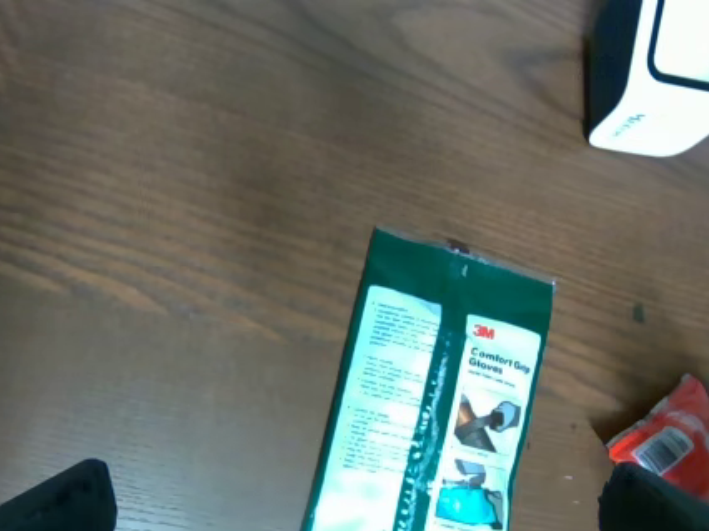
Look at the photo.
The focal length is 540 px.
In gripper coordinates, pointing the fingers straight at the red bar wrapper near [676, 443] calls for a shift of 0.23 m right and 0.18 m down.
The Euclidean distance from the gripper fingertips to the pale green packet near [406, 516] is 0.27 m.
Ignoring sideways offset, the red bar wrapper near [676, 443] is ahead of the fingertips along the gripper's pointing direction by 0.22 m.
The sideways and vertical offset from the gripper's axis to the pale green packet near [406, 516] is 0.03 m right and 0.20 m down.
